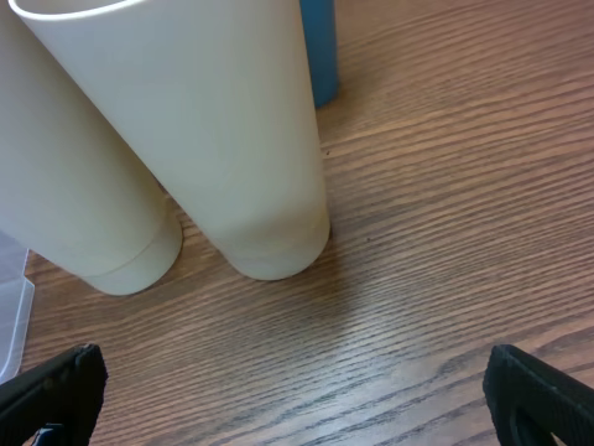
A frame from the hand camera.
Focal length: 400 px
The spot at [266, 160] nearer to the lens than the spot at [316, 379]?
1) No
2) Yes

2) Yes

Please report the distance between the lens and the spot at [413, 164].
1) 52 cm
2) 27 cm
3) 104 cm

2) 27 cm

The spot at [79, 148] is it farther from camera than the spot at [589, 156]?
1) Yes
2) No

2) No

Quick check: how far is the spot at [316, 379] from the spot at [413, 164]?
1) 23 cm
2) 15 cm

2) 15 cm

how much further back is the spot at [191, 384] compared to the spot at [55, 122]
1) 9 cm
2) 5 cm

2) 5 cm

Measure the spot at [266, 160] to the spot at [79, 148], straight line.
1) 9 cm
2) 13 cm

1) 9 cm

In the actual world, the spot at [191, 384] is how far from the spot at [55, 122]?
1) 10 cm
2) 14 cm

2) 14 cm

